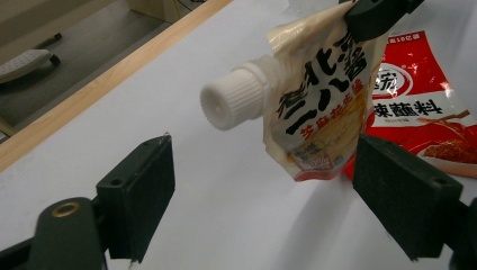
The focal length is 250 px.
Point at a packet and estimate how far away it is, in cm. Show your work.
Pixel: (305, 87)
Edge pixels: (264, 140), (344, 21)
Size in pixels = sqrt((344 - 264)^2 + (140 - 21)^2) = 143 px
True size: about 6.5 cm
Depth = focal length * true size / size in pixels = 250 * 6.5 / 143 = 11.4 cm
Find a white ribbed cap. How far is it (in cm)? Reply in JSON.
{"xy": [232, 95], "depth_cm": 8.9}
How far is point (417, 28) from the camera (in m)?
0.387
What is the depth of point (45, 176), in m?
0.309
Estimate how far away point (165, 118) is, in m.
0.343
